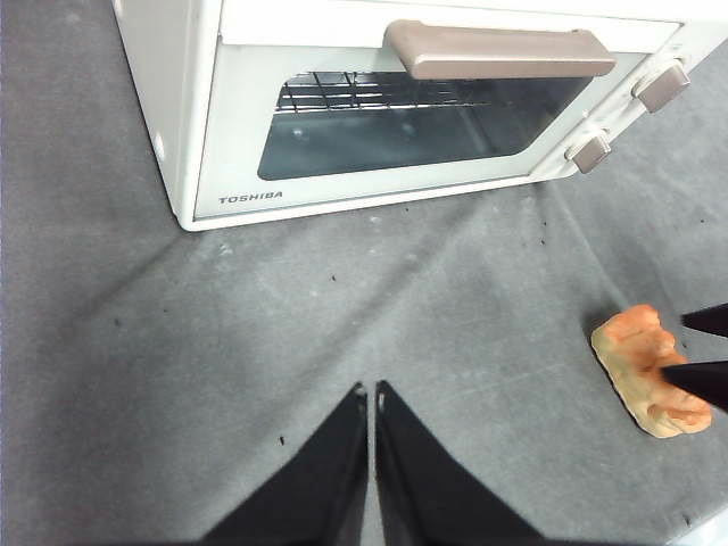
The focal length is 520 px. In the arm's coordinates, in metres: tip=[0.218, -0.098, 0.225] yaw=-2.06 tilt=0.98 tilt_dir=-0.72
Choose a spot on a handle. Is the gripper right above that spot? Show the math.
Handle: pixel (433, 51)
Where the gripper would land: (258, 509)
Gap right in the picture: about 0.029 m
Gap up in the picture: about 0.152 m
Picture right, in the arm's axes = (cos(yaw), sin(yaw)) = (cos(-2.06), sin(-2.06)) = (-0.470, -0.883)
Picture up, in the arm's axes = (-sin(yaw), cos(yaw)) = (0.883, -0.470)
Move = gap right * picture right + gap up * picture up = 0.029 * (-0.470, -0.883) + 0.152 * (0.883, -0.470) = (0.121, -0.097) m
Goal = tip + move = (0.218, -0.098) + (0.121, -0.097) = (0.339, -0.195) m
Distance to move = sqrt(0.121^2 + (-0.097)^2) = 0.155 m
Lined up (within 0.02 m)? 0.155 >= 0.02, so no
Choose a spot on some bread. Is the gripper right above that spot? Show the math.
Bread: pixel (630, 344)
Where the gripper would land: (258, 509)
Gap right in the picture: about 0.274 m
Gap up in the picture: about 0.128 m
Picture right, in the arm's axes = (cos(yaw), sin(yaw)) = (cos(-2.06), sin(-2.06)) = (-0.470, -0.883)
Picture up, in the arm's axes = (-sin(yaw), cos(yaw)) = (0.883, -0.470)
Move = gap right * picture right + gap up * picture up = 0.274 * (-0.470, -0.883) + 0.128 * (0.883, -0.470) = (-0.016, -0.302) m
Goal = tip + move = (0.218, -0.098) + (-0.016, -0.302) = (0.202, -0.400) m
Distance to move = sqrt((-0.016)^2 + (-0.302)^2) = 0.302 m
Lined up (within 0.02 m)? 0.302 >= 0.02, so no
